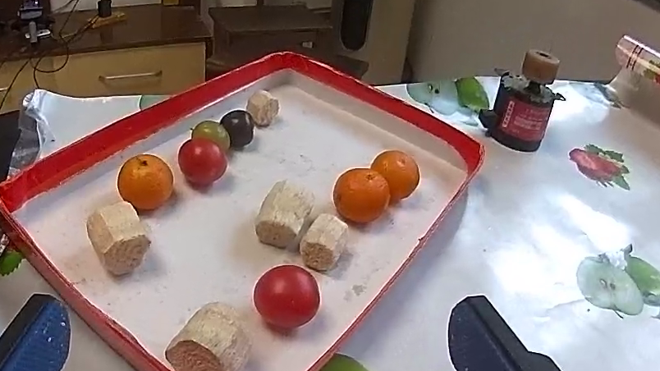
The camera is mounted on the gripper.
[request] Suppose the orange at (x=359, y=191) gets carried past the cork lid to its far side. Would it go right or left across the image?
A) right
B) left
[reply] A
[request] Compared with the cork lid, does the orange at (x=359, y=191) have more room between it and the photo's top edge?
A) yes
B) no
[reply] A
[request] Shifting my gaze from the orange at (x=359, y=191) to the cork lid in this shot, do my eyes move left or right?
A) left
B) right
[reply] B
